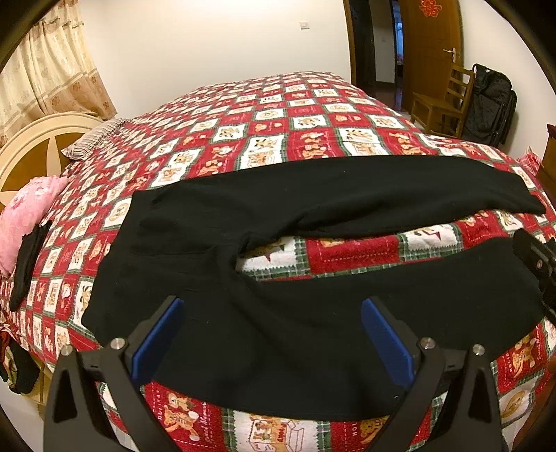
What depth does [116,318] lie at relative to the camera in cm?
19.1

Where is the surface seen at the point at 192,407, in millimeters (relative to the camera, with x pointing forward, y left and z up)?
(145, 76, -163)

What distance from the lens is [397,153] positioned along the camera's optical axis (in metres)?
0.316

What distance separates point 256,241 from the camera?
0.219m

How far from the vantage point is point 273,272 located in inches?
8.36

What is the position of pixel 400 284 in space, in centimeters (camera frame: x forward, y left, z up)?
(17.3, -12.2, -4.5)

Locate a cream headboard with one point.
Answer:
(31,146)

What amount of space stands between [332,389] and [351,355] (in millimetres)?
32

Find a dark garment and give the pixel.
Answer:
(30, 254)

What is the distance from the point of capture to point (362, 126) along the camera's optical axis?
0.395m

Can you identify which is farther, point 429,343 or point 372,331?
point 372,331

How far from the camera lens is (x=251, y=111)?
551 mm

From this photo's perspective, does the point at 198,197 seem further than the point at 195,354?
Yes

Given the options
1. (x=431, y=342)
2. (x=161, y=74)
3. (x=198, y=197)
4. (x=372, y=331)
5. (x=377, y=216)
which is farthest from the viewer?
(x=161, y=74)

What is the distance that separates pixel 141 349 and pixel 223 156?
1.292 feet

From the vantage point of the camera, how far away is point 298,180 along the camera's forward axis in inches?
11.63

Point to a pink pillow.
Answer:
(24, 216)

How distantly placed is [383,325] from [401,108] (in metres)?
3.169

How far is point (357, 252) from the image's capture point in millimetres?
200

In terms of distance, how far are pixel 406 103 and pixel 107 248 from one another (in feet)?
9.959

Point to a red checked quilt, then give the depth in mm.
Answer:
(278, 115), 497 mm
